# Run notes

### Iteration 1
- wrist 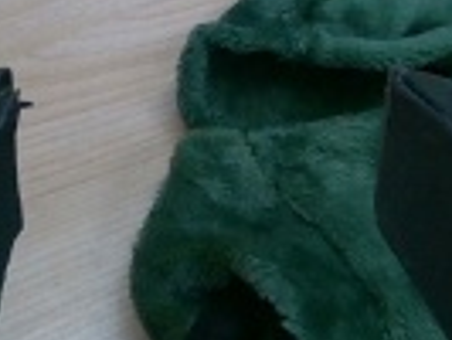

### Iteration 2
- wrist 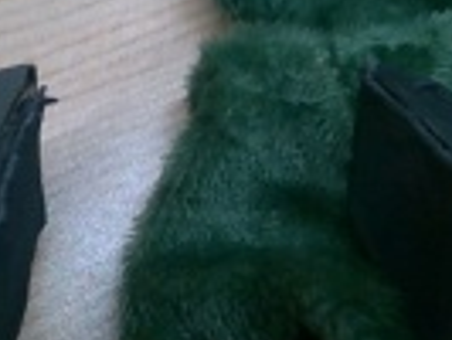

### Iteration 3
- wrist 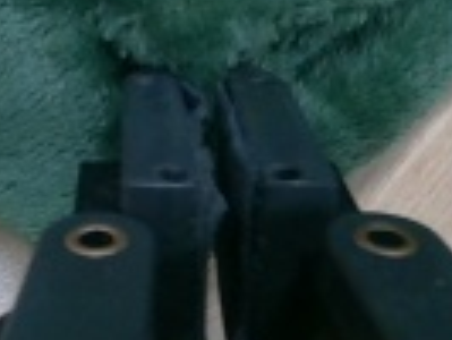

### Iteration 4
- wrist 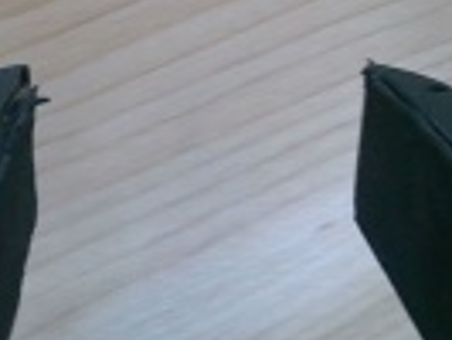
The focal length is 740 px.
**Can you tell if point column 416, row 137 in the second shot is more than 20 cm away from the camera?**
No.

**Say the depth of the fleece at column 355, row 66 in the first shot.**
Looks like 22 cm.

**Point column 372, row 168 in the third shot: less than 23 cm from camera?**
Yes.

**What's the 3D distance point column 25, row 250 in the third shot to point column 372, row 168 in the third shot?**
7 cm or so.

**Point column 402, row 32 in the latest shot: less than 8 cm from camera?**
No.

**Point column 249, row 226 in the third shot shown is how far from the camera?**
Its depth is about 8 cm.

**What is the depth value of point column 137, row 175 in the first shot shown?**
21 cm.

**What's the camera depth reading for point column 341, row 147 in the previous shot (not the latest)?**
Its depth is about 12 cm.

